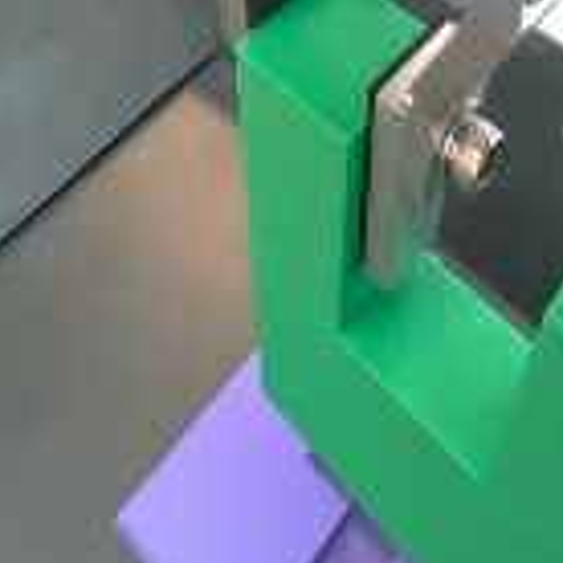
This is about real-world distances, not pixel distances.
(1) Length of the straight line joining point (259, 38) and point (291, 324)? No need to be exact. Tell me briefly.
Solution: Somewhere around 56 millimetres.
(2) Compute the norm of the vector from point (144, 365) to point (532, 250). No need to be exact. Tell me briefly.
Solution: Around 293 millimetres, point to point.
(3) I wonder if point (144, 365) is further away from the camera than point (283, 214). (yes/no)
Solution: Yes
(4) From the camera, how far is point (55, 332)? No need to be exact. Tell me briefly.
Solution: Somewhere near 491 millimetres.
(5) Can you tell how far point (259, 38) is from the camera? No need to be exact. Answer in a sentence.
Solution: The camera is 129 millimetres from point (259, 38).
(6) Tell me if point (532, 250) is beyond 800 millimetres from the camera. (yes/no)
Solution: No
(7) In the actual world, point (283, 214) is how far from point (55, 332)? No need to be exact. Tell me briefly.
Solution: Around 393 millimetres, point to point.
